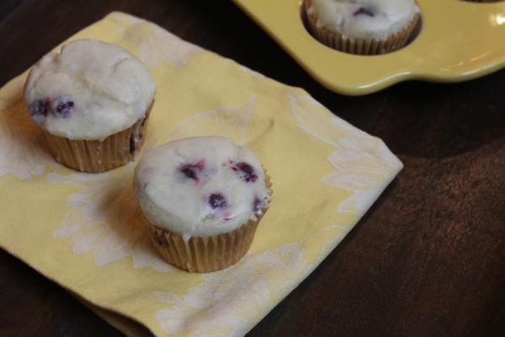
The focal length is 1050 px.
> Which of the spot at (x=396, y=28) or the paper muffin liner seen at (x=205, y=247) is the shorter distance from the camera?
the paper muffin liner seen at (x=205, y=247)
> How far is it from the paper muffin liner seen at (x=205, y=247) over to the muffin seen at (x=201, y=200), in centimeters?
2.6cm
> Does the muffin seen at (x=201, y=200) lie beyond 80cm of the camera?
no
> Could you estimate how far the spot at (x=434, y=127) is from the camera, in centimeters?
66.5cm
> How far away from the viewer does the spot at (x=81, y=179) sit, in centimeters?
61.8cm
